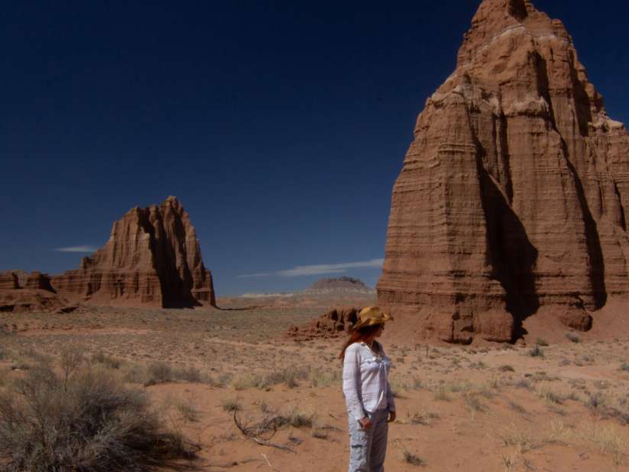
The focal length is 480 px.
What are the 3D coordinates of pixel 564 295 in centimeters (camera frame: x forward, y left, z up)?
(2980, -1591, -379)

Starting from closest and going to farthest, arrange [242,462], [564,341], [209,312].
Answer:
[242,462], [564,341], [209,312]

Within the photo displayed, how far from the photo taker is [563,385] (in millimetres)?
15742

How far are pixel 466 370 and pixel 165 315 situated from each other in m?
45.5

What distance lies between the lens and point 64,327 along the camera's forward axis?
41.3 metres

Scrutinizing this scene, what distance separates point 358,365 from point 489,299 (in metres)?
24.8

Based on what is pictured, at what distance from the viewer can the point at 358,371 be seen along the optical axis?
4849 millimetres

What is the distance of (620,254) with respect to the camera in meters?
32.1

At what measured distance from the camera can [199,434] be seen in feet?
24.8

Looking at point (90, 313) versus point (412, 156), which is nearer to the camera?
point (412, 156)

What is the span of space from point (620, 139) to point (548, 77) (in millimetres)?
7035

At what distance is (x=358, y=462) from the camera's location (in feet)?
15.7

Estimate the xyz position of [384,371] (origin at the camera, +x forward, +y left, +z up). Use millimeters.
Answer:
(4949, -726, -1398)

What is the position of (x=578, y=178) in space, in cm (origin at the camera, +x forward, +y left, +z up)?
(3358, -1894, 409)

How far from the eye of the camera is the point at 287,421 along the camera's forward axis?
7981mm

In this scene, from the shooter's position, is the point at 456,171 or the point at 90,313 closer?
the point at 456,171

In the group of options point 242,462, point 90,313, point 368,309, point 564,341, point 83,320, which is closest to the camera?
point 368,309

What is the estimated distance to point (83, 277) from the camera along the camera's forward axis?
7407 centimetres

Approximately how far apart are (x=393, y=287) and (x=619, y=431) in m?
21.9

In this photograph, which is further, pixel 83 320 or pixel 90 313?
pixel 90 313

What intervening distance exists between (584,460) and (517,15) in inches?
1538

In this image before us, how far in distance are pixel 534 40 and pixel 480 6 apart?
5.62 metres

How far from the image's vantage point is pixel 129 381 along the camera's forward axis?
38.0 ft
